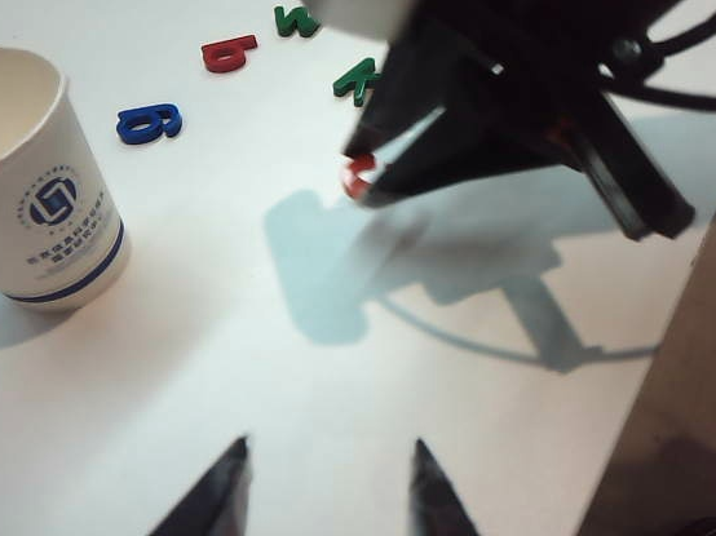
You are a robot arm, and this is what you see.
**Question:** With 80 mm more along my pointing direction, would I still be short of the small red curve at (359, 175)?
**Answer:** yes

